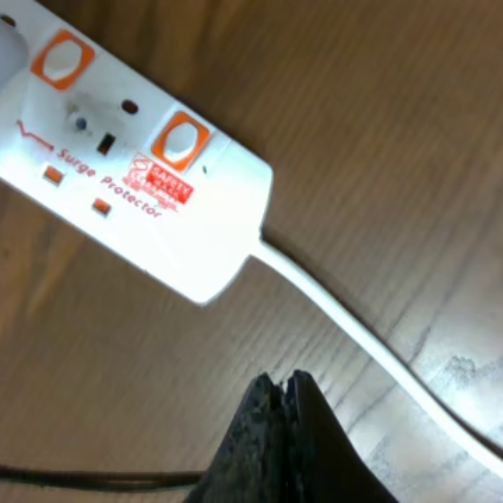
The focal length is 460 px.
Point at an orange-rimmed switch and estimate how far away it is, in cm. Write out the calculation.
Location: (182, 140)
Opposite edges: (166, 162), (196, 121)
Span in the image = √((196 - 166)² + (162 - 121)²) = 51 px
Actual span ≈ 2.0 cm
Depth = focal length × actual span / span in the image = 460 × 2.0 / 51 = 18.0 cm
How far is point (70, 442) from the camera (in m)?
0.226
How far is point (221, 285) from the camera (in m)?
0.195
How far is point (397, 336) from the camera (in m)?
0.217
